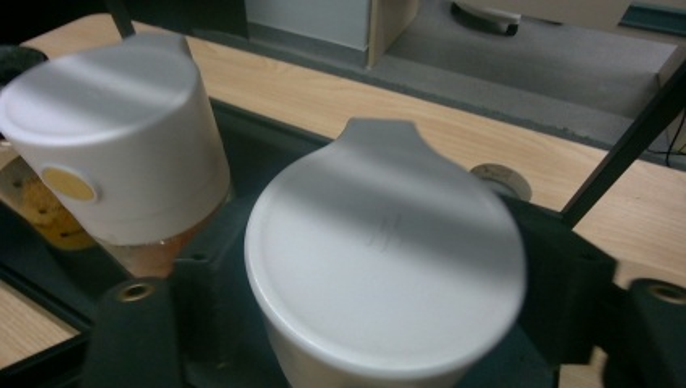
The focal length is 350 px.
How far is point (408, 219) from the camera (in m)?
0.083
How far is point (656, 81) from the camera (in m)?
1.583
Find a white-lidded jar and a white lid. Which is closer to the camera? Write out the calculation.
White-lidded jar: pixel (96, 138), depth: about 11.0 cm
White lid: pixel (384, 249), depth: about 7.8 cm
Comparison: 7.8 < 11.0
Answer: white lid
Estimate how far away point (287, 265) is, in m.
0.074
